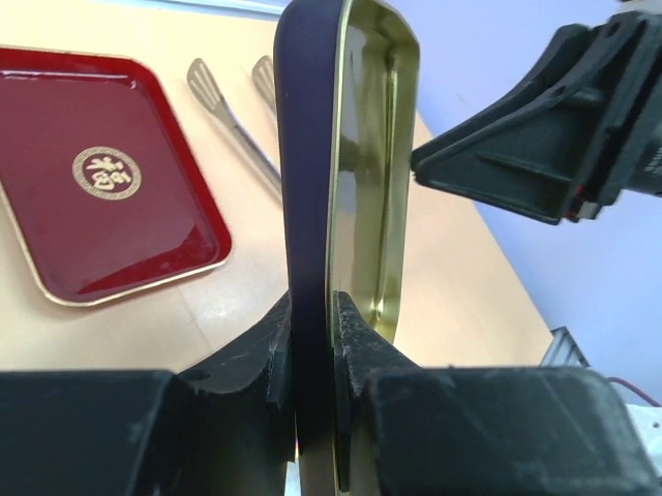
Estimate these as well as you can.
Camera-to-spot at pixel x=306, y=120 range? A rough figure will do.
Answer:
8 cm
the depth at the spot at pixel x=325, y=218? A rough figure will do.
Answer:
9 cm
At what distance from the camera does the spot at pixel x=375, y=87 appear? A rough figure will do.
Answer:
19 cm
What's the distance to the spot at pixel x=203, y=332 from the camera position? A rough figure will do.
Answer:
37 cm
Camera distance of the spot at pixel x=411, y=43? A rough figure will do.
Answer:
20 cm
